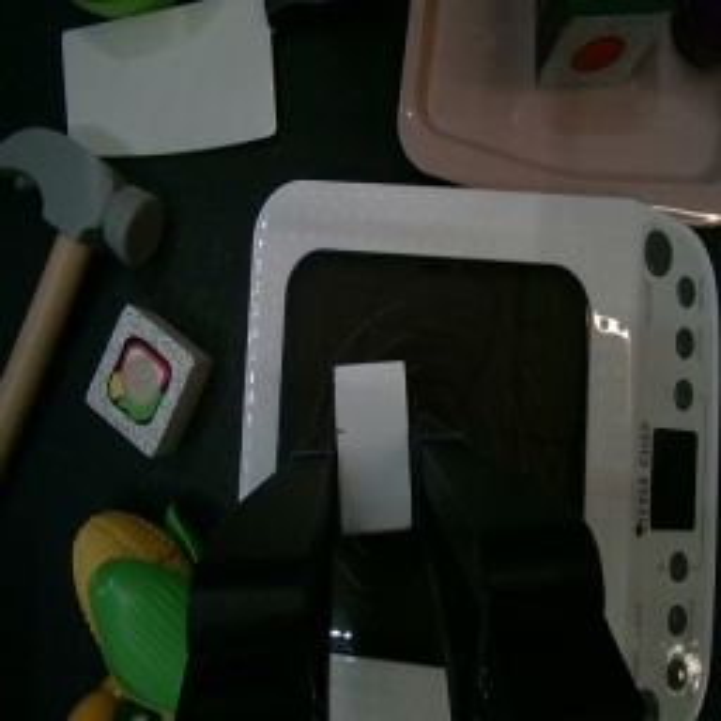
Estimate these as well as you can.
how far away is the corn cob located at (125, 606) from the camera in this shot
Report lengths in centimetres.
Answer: 15.5 cm.
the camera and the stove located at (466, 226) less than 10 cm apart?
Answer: No.
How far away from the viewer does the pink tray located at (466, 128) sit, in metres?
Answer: 0.192 m.
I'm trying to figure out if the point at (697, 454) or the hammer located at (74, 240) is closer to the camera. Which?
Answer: The point at (697, 454).
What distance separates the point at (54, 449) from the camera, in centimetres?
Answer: 20.7 cm.
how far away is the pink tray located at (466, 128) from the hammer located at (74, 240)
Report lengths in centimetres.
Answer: 17.4 cm.
